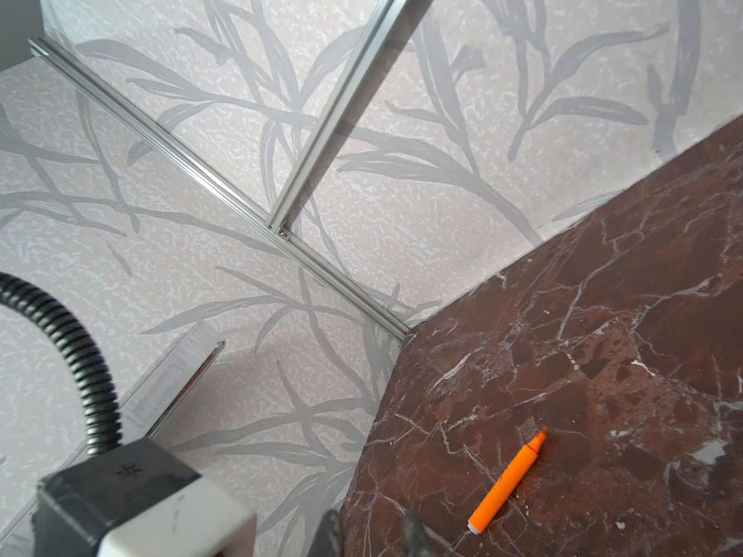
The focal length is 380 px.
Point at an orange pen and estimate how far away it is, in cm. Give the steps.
Position in the image: (524, 460)
Edge pixels: (471, 532), (545, 431)
Apparent size = sqrt((545 - 471)**2 + (532 - 431)**2) = 125 px
True size ~ 12.0 cm
Depth = focal length * true size / apparent size = 380 * 12.0 / 125 = 36.5 cm
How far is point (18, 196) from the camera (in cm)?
65.4
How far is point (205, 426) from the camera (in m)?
0.670
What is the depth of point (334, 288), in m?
0.916
